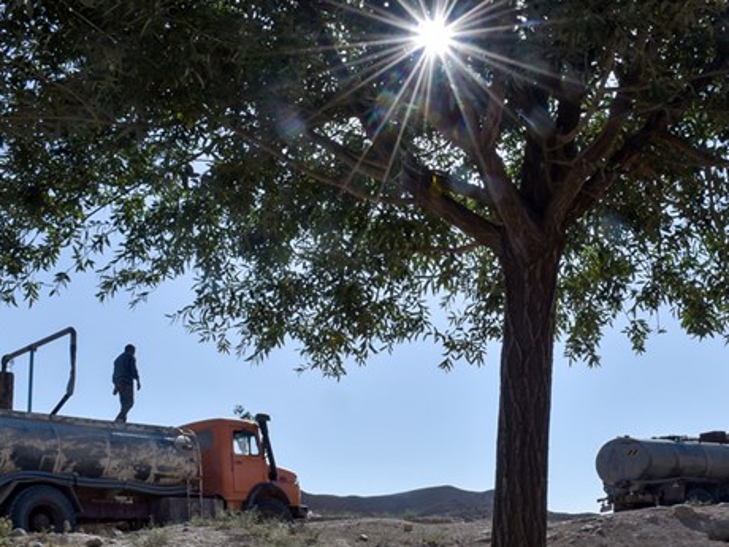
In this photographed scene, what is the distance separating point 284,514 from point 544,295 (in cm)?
1302

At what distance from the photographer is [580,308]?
1496 cm

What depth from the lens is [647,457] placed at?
1109 inches

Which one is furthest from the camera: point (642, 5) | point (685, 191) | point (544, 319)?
point (685, 191)

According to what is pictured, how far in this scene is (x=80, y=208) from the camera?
1324 cm

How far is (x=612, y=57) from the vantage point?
30.4 feet

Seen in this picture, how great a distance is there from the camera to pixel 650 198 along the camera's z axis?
42.4 feet

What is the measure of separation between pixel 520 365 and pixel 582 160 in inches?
80.9

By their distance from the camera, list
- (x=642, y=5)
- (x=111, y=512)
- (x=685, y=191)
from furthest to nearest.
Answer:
(x=111, y=512) > (x=685, y=191) > (x=642, y=5)

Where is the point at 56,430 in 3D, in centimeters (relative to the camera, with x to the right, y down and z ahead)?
(-508, 259, 1946)

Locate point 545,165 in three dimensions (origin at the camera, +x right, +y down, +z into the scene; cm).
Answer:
(181, -107, 1150)

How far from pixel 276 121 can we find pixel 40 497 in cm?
1048

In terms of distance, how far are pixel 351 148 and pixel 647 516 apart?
7.85m

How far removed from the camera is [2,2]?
32.1ft

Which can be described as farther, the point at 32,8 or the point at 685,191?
the point at 685,191

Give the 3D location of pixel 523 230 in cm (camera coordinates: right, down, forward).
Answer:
(154, -41, 1121)

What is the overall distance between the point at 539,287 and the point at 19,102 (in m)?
5.02

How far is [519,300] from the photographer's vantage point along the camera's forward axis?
11.2 m

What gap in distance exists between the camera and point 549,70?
978 centimetres

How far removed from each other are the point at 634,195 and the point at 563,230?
1876mm

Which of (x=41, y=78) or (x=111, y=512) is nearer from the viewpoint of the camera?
(x=41, y=78)

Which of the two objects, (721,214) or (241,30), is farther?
(721,214)

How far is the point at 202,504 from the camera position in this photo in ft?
70.2
